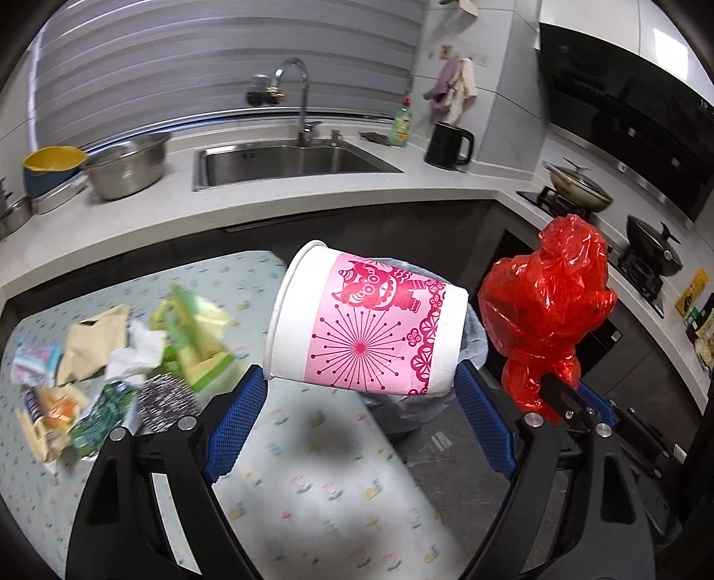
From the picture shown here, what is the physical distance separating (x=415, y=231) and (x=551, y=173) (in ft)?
2.177

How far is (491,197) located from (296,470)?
3.193 ft

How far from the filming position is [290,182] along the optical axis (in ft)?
1.853

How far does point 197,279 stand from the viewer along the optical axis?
1.290 feet

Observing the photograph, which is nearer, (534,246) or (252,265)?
(252,265)

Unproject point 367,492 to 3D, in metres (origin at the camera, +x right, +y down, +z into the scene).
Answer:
(0.009, 0.197, 0.214)

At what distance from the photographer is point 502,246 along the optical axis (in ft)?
3.057

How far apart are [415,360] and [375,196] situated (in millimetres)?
558

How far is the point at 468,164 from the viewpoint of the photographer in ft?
3.007

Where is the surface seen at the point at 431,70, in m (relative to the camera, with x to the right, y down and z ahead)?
(0.328, -0.975, 0.904)

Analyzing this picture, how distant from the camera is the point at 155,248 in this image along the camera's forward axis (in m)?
0.418

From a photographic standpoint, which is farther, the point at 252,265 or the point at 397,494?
the point at 252,265

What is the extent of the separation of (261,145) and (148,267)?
2.055 feet

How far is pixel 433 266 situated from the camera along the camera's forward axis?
0.978 m

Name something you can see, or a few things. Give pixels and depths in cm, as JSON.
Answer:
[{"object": "tablecloth", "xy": [321, 451], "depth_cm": 24.1}, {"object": "counter", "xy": [277, 196], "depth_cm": 50.5}, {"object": "paper cup", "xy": [366, 321], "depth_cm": 11.6}]

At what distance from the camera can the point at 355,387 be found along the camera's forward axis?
0.368 feet

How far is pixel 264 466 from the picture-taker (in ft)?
0.714

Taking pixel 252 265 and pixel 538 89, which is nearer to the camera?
pixel 252 265
